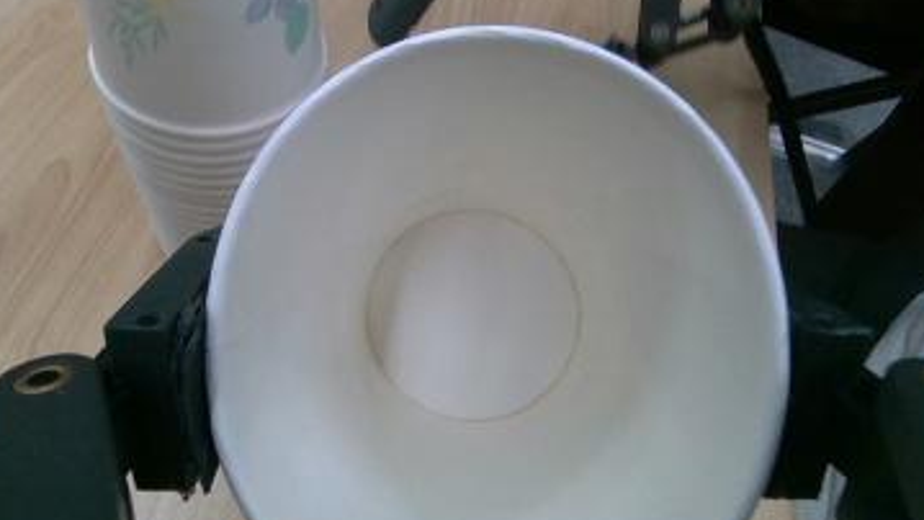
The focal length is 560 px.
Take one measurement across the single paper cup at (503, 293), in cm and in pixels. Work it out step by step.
Actual size ≈ 7.3 cm
Endpoints: (209, 293), (781, 293)
Size in pixels = 781 − 209 = 572 px
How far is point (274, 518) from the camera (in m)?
0.072
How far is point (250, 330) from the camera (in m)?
0.081
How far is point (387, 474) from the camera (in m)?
0.089
